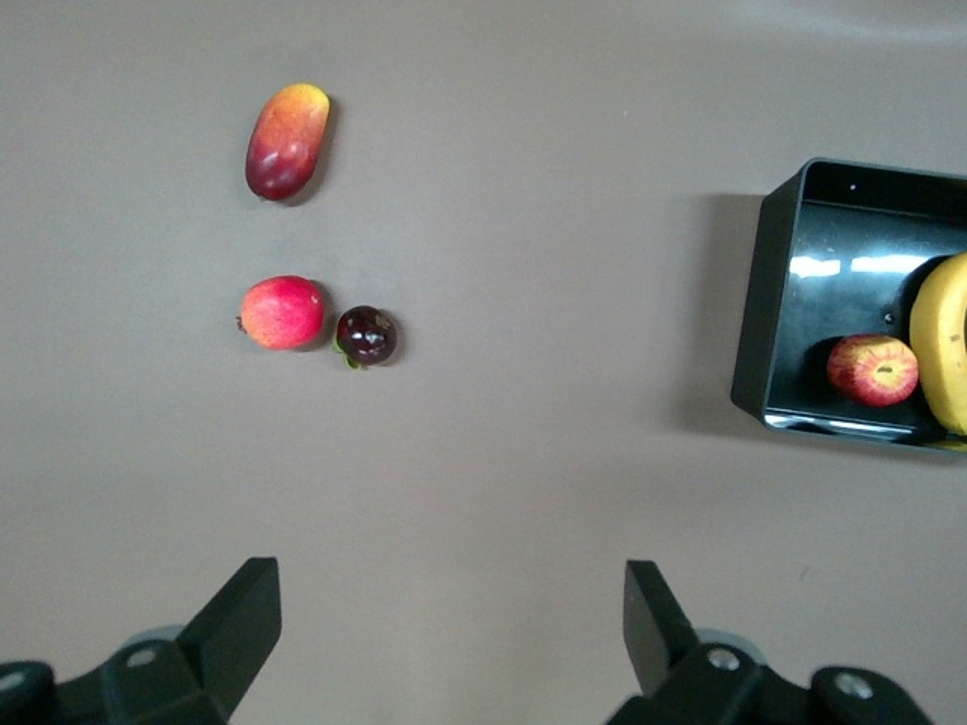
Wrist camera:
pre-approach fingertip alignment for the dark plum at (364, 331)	Left: 0.11 metres, up: 0.06 metres
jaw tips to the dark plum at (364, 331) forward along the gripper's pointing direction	0.42 metres
